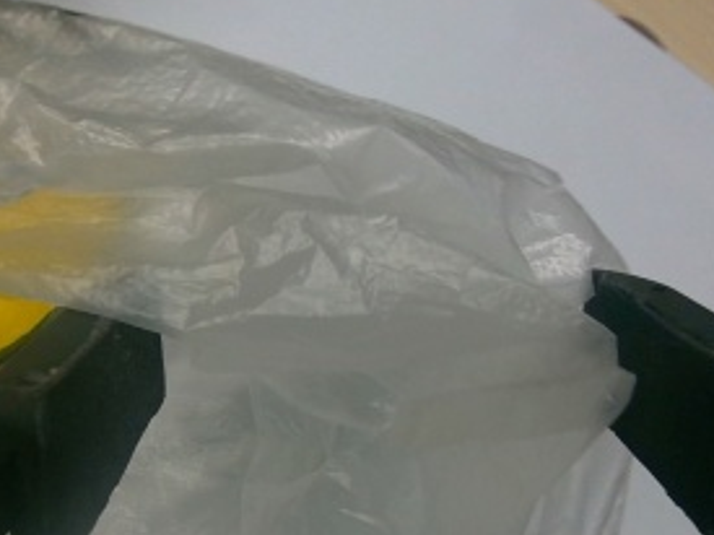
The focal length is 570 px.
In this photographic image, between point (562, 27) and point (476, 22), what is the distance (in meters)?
0.045

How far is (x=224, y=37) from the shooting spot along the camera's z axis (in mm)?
240

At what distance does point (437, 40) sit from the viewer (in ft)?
0.868

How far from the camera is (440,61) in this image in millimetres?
260

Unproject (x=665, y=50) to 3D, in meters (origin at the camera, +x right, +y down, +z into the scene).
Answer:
(0.167, -0.118, 0.317)

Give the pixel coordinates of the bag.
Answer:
[318,255]

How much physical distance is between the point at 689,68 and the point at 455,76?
0.491 ft

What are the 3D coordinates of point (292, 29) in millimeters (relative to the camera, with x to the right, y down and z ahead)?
(-29, -106, 249)

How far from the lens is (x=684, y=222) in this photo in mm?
258

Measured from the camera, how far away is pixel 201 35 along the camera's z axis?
238 mm

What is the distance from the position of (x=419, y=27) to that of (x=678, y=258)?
0.154m

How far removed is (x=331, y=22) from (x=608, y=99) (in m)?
0.135

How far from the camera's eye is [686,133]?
0.276 m

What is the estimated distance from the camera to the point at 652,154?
0.877 ft

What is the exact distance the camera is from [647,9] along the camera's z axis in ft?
1.071
